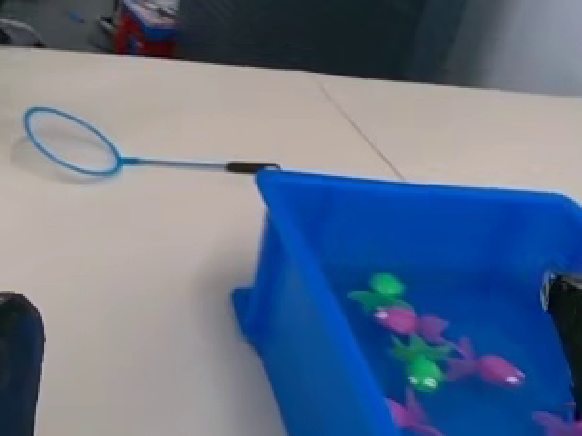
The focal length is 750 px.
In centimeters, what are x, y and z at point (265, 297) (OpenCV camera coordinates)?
(-1.3, 3.8, 36.0)

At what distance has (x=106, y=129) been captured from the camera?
22.65 inches

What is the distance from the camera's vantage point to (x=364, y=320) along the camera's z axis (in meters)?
0.39

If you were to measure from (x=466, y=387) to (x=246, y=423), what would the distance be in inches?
4.39

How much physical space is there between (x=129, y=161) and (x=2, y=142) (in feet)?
0.29

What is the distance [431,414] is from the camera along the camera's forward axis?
348 millimetres

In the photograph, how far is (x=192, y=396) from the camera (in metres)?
0.35

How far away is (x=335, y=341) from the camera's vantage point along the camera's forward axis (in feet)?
0.89

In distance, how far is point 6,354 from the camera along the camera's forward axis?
8.0 centimetres

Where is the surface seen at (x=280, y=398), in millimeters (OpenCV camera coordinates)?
(-5, 84, 345)

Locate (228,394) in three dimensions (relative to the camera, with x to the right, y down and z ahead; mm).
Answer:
(-30, 84, 351)

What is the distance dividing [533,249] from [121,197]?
0.845 ft

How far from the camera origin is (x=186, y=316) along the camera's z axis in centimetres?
39.4

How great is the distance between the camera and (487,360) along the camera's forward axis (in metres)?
0.38

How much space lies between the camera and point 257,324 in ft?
1.22
